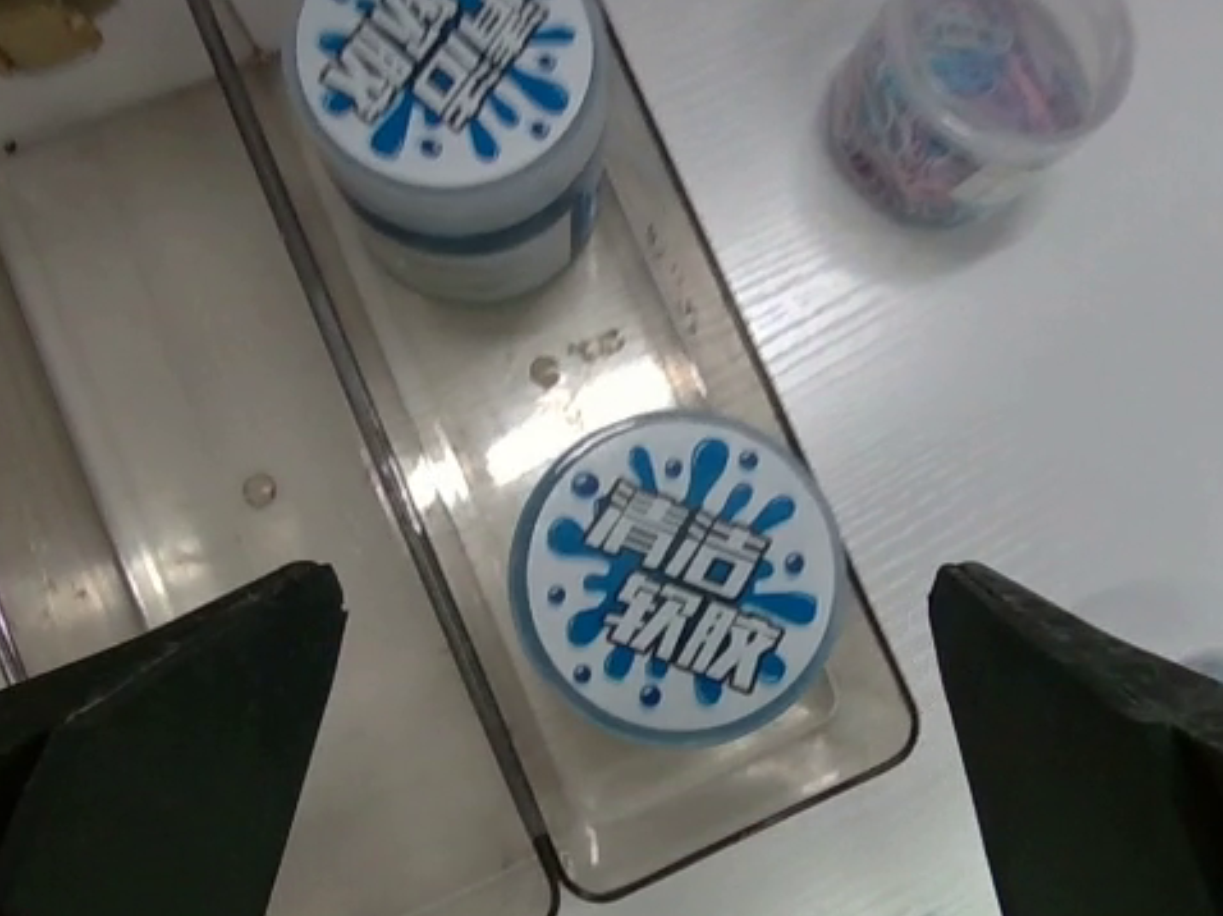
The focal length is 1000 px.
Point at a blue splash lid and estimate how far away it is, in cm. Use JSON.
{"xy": [679, 574], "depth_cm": 18.8}
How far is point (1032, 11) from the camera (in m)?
0.239
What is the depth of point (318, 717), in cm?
14.3
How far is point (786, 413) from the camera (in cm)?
26.8
